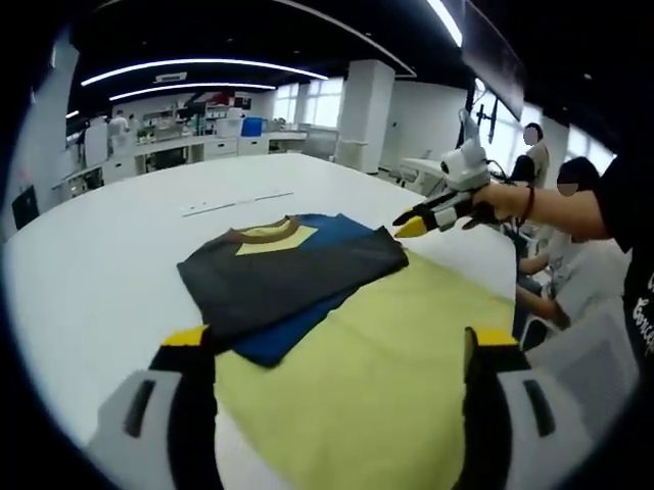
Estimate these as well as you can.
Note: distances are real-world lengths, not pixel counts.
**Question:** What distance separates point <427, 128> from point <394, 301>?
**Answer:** roughly 192.0 inches

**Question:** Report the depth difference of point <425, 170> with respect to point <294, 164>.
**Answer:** roughly 44.0 inches

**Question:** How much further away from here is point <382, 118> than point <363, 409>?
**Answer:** roughly 151.9 inches

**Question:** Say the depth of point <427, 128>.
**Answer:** roughly 155.5 inches

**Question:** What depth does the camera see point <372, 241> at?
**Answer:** roughly 14.7 inches

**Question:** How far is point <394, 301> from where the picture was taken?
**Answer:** roughly 10.3 inches

